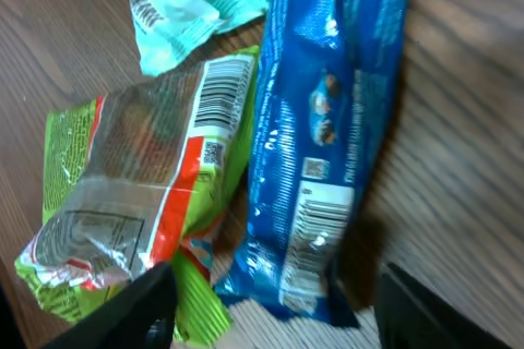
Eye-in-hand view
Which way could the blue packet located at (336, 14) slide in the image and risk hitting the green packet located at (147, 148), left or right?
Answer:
left
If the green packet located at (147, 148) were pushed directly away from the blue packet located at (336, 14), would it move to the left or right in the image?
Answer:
left
